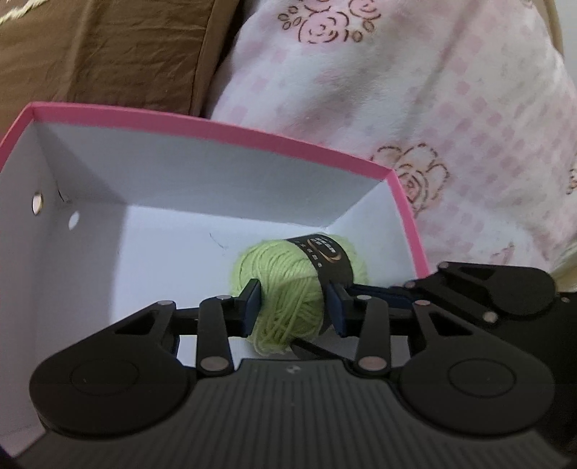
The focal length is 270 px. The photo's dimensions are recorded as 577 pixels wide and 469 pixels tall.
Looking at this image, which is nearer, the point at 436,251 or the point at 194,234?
the point at 194,234

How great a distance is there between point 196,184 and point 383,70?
0.545 ft

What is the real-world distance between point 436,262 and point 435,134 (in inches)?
6.14

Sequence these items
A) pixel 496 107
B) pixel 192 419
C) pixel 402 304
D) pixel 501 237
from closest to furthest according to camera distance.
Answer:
1. pixel 192 419
2. pixel 402 304
3. pixel 496 107
4. pixel 501 237

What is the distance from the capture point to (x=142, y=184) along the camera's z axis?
0.608 feet

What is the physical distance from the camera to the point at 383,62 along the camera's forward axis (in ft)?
0.537

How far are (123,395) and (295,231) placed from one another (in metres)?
0.233

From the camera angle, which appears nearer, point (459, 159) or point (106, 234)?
point (106, 234)

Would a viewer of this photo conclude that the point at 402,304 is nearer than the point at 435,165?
Yes

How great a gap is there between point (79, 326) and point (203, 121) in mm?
173

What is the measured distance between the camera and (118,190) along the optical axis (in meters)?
0.185

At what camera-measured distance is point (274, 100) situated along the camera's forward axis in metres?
0.183

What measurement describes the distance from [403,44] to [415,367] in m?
0.199

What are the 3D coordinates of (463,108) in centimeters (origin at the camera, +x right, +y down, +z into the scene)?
(15.3, -10.2, 18.8)

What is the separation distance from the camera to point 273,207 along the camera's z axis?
0.238 m

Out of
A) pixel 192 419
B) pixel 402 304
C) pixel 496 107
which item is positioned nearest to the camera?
pixel 192 419

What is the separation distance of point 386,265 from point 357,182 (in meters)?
0.072

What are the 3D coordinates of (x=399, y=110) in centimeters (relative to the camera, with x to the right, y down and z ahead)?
(8.6, -9.1, 19.2)

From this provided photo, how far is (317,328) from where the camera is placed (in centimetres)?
15.1

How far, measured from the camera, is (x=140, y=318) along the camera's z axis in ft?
0.269

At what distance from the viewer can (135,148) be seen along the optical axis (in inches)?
5.94

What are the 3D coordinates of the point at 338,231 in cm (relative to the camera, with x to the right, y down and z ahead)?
(4.7, 0.8, 27.0)

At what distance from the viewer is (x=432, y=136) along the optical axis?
209 mm
